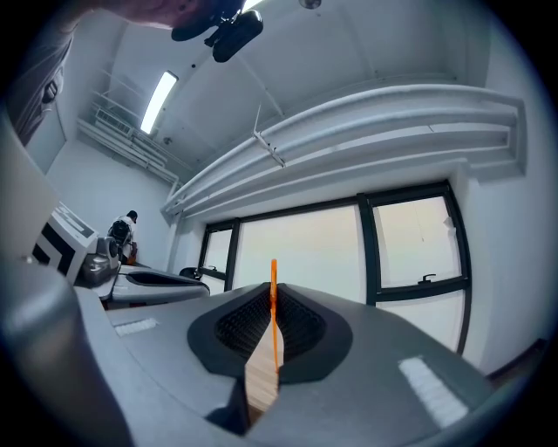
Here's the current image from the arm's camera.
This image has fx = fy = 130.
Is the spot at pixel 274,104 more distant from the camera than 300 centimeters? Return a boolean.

False

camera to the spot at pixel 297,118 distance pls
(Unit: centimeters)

Approximately 72.0 centimeters

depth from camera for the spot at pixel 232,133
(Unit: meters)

Approximately 1.914 meters

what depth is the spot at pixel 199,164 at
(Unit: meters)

Approximately 2.610 meters

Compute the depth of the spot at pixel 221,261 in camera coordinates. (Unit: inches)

Approximately 73.5 inches

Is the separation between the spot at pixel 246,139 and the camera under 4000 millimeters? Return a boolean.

True

